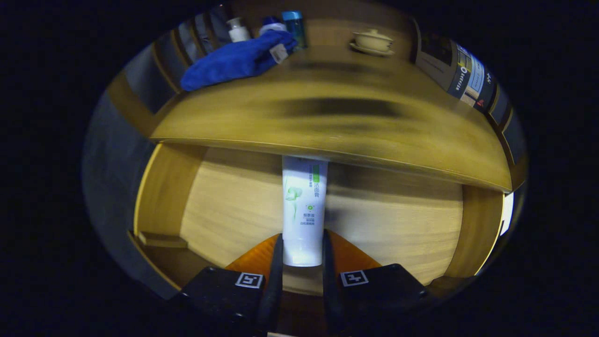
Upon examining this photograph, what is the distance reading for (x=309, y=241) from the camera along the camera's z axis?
0.121m

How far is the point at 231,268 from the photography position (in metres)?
0.075

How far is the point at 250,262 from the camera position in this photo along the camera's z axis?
8.7 centimetres

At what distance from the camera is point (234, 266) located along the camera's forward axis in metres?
0.079

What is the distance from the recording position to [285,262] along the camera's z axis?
11.5 centimetres

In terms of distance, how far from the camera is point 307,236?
0.123m

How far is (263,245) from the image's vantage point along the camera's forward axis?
11.5 centimetres

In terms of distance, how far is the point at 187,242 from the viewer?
7.55 inches

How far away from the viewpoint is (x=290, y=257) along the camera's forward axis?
4.55 inches

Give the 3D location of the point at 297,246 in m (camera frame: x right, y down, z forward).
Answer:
(-0.005, 0.071, 0.119)
